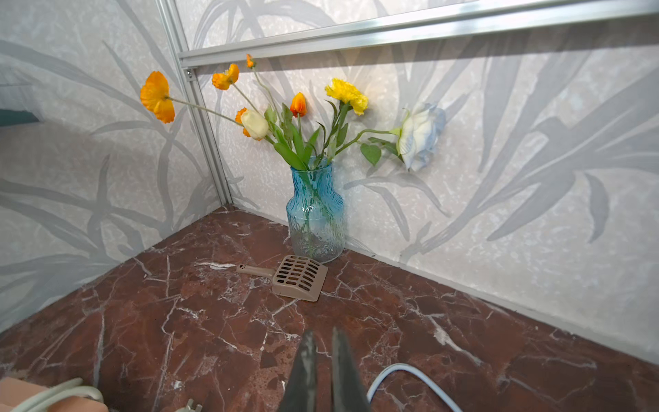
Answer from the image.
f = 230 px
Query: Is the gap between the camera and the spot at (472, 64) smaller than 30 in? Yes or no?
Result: Yes.
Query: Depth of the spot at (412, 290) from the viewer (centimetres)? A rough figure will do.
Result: 43 cm.
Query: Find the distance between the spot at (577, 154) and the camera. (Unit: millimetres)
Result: 296 mm.
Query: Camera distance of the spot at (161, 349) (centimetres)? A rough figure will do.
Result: 37 cm.
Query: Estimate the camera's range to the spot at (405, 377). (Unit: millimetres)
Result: 315 mm.
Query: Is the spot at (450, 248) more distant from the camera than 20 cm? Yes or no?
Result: Yes.
